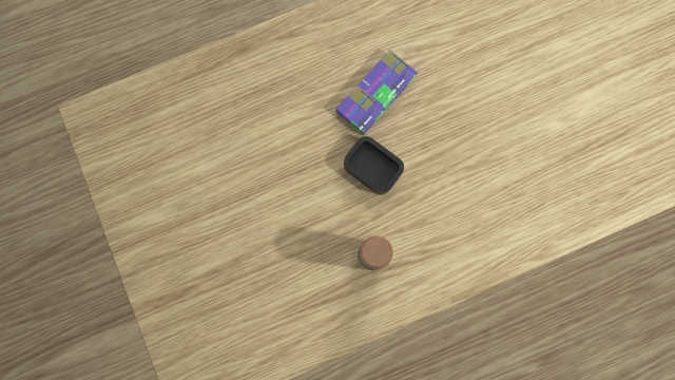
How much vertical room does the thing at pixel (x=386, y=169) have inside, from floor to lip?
2.4 cm
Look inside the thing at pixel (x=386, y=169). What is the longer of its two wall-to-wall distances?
8.4 cm
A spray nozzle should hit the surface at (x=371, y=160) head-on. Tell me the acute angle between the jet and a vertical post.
0°
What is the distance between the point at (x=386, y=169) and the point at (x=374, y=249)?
20.2 cm
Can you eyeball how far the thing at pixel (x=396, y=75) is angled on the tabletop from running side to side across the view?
49°
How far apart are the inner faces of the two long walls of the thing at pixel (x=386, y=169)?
5.6 cm
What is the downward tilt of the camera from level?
81°
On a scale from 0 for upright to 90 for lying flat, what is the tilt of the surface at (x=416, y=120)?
90°
